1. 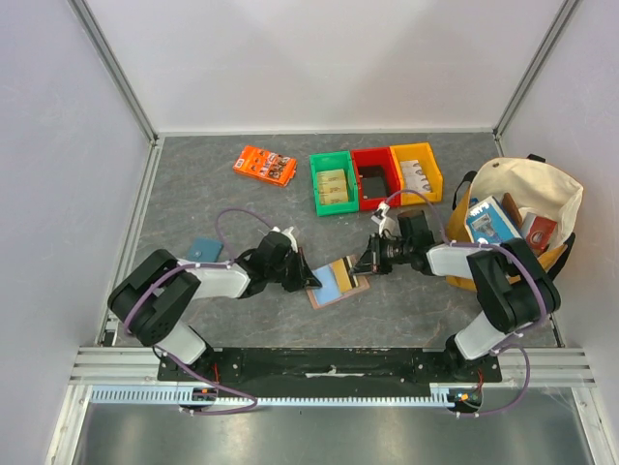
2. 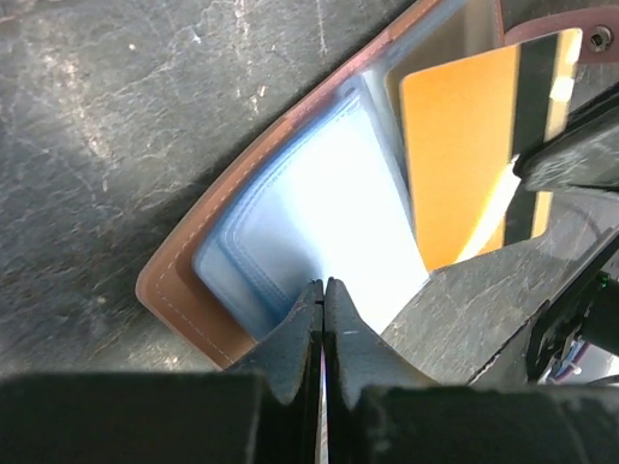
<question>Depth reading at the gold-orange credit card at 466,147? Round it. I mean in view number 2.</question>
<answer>15 centimeters.</answer>
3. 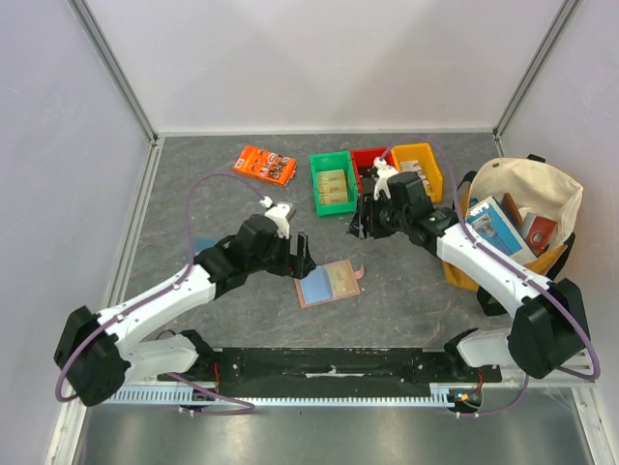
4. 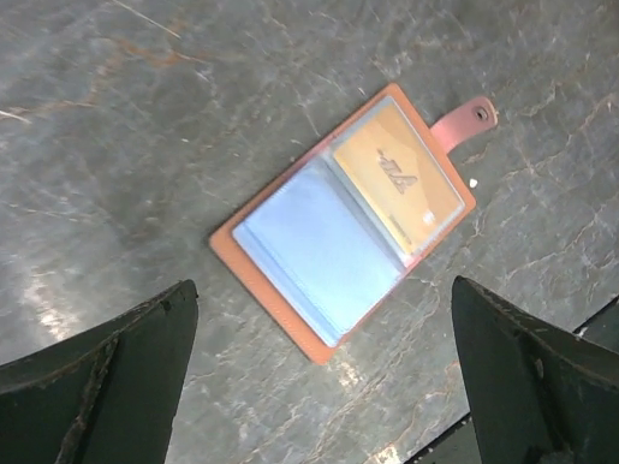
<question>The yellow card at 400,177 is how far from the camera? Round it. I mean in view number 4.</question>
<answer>30 centimeters.</answer>
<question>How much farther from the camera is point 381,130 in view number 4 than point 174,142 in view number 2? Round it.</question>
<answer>19 centimeters.</answer>
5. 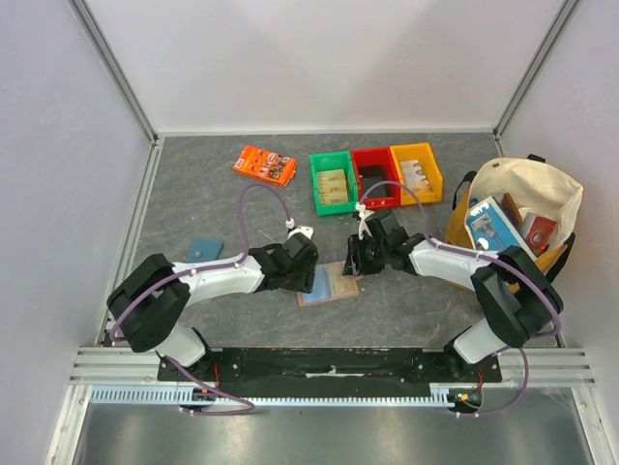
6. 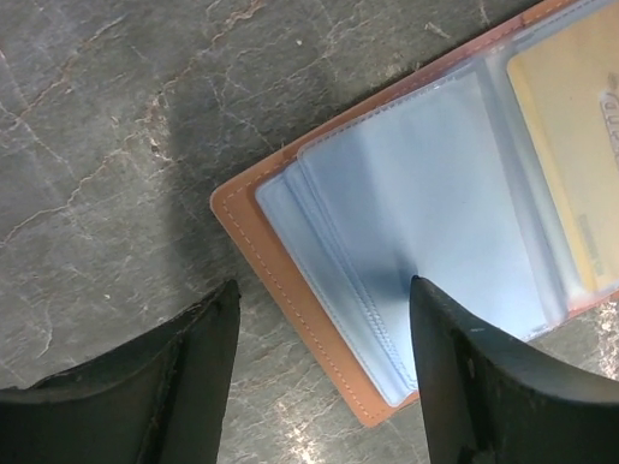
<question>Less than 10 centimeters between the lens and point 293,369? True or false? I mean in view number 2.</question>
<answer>True.</answer>
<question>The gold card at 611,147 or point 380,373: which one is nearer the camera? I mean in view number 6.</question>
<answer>The gold card at 611,147.</answer>
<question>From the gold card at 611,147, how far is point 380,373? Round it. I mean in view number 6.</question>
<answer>11 centimeters.</answer>
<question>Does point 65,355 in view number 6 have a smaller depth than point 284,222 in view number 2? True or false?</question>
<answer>False.</answer>
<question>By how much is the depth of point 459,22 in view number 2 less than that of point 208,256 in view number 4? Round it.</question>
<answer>12 centimeters.</answer>
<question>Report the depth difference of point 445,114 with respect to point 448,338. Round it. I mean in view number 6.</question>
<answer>4 centimeters.</answer>
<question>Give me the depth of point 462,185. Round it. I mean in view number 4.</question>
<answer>32 centimeters.</answer>
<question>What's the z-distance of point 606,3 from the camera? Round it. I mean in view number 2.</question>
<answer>25 centimeters.</answer>
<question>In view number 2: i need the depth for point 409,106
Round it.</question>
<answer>14 centimeters.</answer>
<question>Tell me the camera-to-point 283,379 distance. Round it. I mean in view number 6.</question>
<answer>17 centimeters.</answer>
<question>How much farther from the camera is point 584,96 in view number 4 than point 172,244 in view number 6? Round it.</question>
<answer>22 centimeters.</answer>
